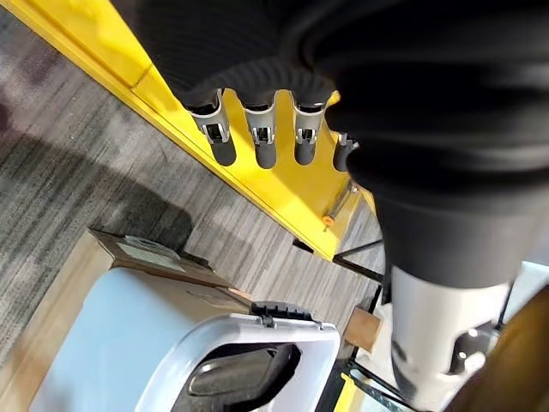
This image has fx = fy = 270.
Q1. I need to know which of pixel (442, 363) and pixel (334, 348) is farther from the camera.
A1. Pixel (334, 348).

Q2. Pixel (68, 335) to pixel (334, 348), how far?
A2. 473 mm.

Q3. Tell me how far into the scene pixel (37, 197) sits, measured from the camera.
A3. 514 mm.

